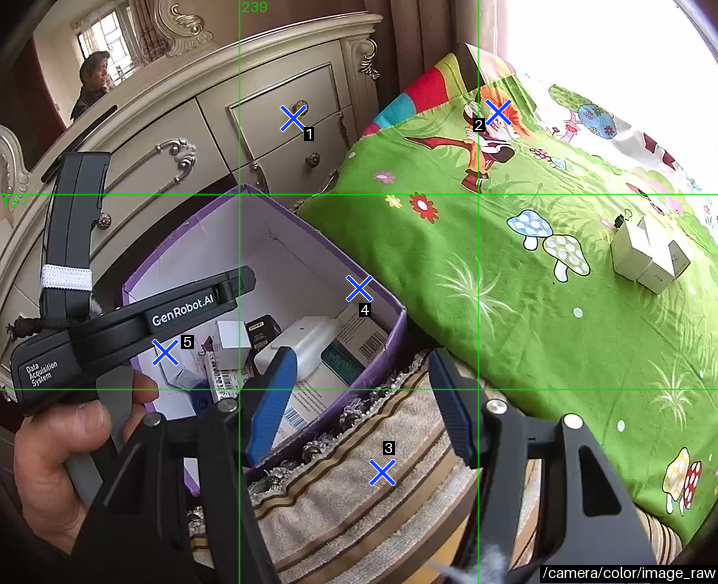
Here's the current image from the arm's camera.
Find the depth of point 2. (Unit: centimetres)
35.2 cm

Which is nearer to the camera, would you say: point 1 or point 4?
Point 4

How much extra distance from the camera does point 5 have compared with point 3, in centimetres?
14.8 cm

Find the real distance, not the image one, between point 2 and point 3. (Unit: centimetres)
48.8 cm

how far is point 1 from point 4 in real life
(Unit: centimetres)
33.4 cm

